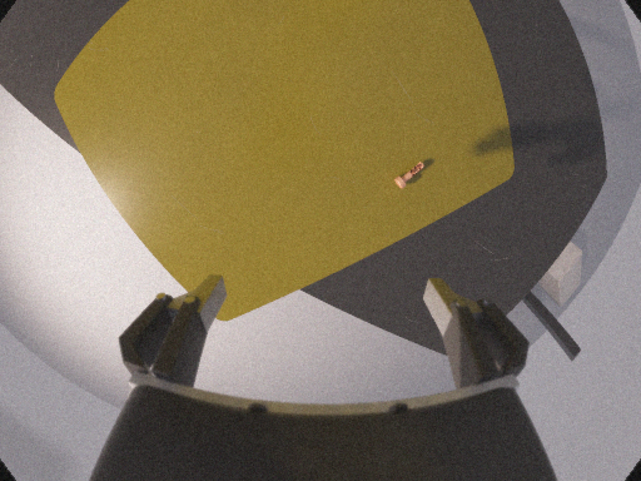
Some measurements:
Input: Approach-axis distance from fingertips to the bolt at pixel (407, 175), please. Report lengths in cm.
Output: 11.5 cm
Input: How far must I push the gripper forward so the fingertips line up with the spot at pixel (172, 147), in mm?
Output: 91 mm
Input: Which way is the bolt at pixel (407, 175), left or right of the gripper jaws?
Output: right
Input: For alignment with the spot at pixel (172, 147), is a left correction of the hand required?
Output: yes
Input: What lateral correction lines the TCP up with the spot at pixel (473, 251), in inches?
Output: 7.6 in right
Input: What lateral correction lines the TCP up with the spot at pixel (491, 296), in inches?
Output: 11.2 in right
